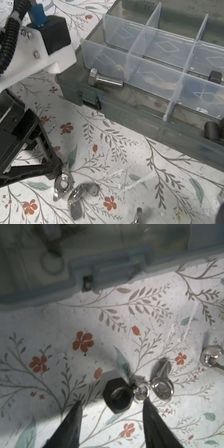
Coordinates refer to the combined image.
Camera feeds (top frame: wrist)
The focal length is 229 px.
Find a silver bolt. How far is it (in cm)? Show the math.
Pixel: (106, 79)
Endpoints: (89, 76), (121, 89)
Apparent size = √((121 − 89)² + (89 − 76)²) = 35 px
Real size ≈ 4.9 cm
Distance from the camera = focal length × real size ÷ apparent size = 229 × 4.9 ÷ 35 = 32.1 cm
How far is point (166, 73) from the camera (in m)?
0.28
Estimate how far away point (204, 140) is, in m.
0.23
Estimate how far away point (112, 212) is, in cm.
24.2
